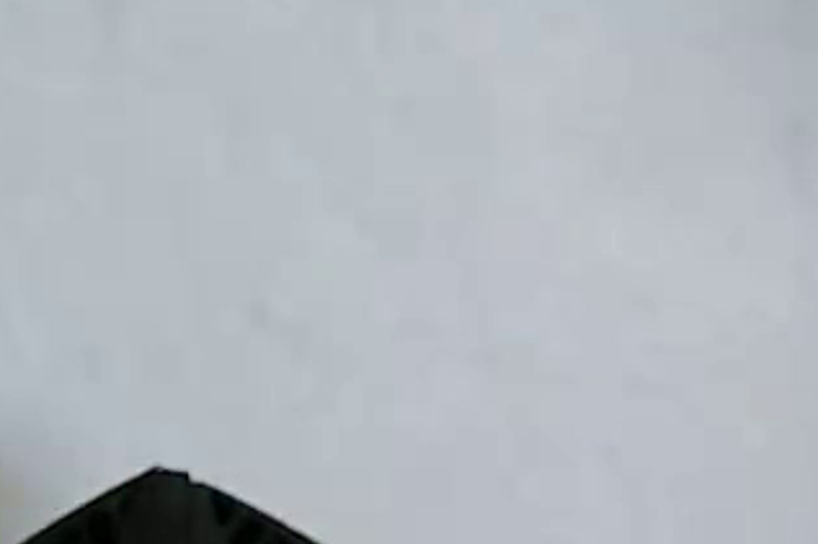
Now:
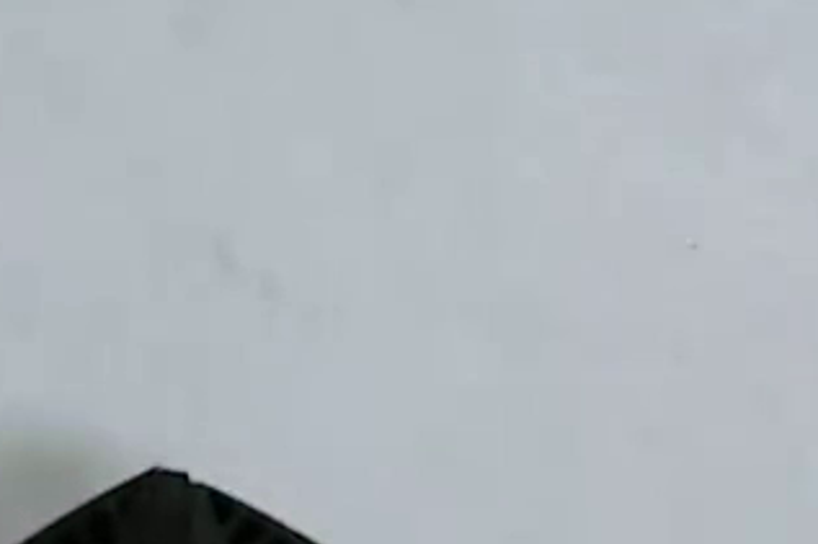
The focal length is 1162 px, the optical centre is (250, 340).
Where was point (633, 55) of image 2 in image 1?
[587, 153]
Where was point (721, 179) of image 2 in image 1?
[659, 254]
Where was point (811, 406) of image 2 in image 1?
[734, 438]
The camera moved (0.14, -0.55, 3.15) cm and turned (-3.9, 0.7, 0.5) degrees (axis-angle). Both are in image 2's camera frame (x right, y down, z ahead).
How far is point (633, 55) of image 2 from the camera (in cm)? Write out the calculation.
Match in image 1: (587, 153)
Lens distortion: small
Corrected for the turn = (587, 153) rotated by (3.9, -0.7, -0.5) degrees = (574, 69)
Disparity in x = 574 - 633 = -59 px
Pixels from centre = 574 - 250 = 324 px
Depth = (focal length · move right - pixels from centre · move ahead) / disparity = (1162 · 0.14 - 324 · 3.15) / (-59) = (162.68 - 1020.6) / (-59) = -857.92 / (-59) = 14.5 cm
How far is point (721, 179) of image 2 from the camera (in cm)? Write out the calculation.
Match in image 1: (659, 254)
Lens distortion: small
Corrected for the turn = (659, 254) rotated by (3.9, -0.7, -0.5) degrees = (645, 171)
Disparity in x = 645 - 721 = -76 px
Pixels from centre = 645 - 250 = 395 px
Depth = (focal length · move right - pixels from centre · move ahead) / disparity = (1162 · 0.14 - 395 · 3.15) / (-76) = (162.68 - 1244.25) / (-76) = -1081.57 / (-76) = 14.2 cm
